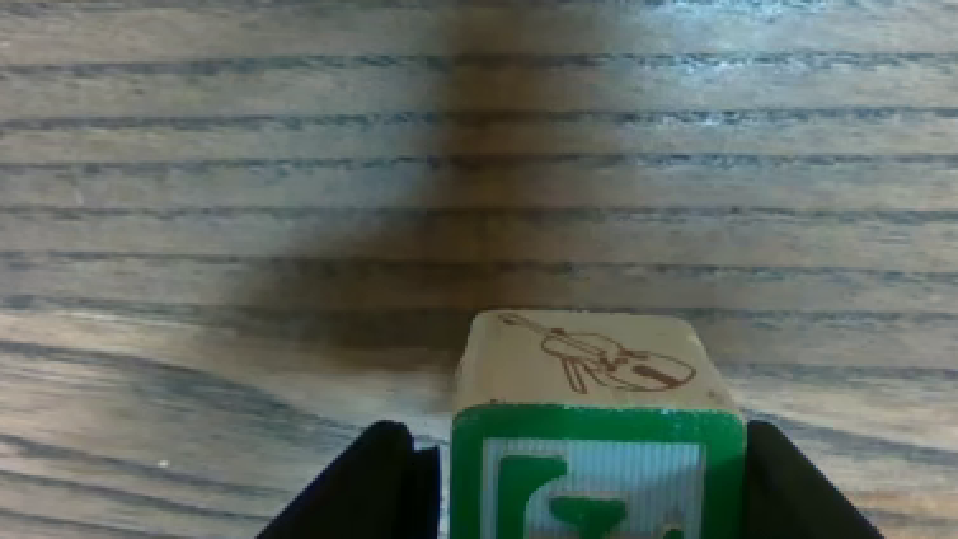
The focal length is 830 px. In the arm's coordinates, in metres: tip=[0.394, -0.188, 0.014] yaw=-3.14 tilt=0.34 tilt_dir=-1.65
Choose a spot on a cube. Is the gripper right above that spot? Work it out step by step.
Cube: pixel (595, 420)
Spot straight below the gripper: (542, 468)
Gap right in the image ≈ 0.005 m
Gap up in the image ≈ 0.012 m
Image right, in the arm's axes = (cos(yaw), sin(yaw)) = (cos(-3.14), sin(-3.14)) = (-1.000, -0.002)
Image up, in the arm's axes = (-sin(yaw), cos(yaw)) = (0.002, -1.000)
Move = gap right * image right + gap up * image up = 0.005 * (-1.000, -0.002) + 0.012 * (0.002, -1.000) = (-0.005, -0.012) m
Goal = tip + move = (0.394, -0.188) + (-0.005, -0.012) = (0.389, -0.200) m
Distance to move = sqrt((-0.005)^2 + (-0.012)^2) = 0.013 m
Lined up (within 0.02 m)? 0.013 < 0.02, so yes
